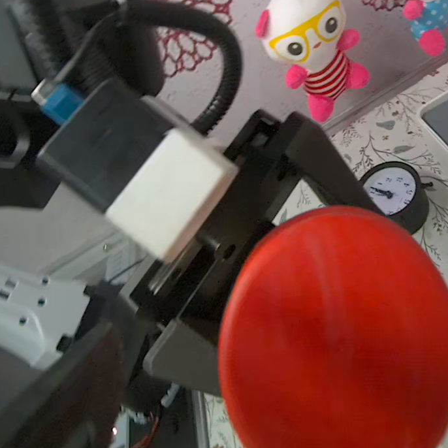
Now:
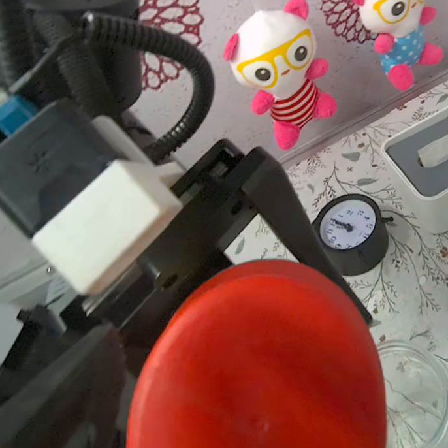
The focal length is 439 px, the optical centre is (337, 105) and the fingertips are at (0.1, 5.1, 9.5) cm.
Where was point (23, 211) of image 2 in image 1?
[93, 187]
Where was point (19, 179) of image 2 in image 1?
[85, 157]
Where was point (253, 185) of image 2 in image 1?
[295, 149]
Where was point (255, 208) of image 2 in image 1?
[299, 174]
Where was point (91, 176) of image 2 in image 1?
[150, 148]
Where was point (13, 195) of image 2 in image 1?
[82, 174]
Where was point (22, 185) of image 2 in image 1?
[89, 162]
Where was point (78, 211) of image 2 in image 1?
[144, 181]
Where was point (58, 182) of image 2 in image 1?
[121, 157]
